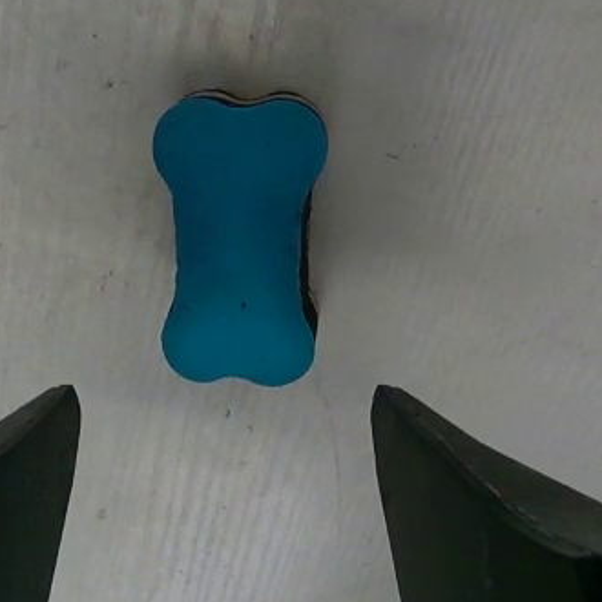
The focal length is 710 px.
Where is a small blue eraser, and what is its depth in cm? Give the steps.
Location: (239, 165)
Edges: (229, 376), (242, 101)
Size in the image = sqrt((242 - 229)^2 + (376 - 101)^2) = 275 px
Physical size ≈ 6.8 cm
Depth = focal length * physical size / size in the image = 710 * 6.8 / 275 = 17.6 cm
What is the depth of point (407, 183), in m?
0.18
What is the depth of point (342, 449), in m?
0.21
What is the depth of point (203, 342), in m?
0.18
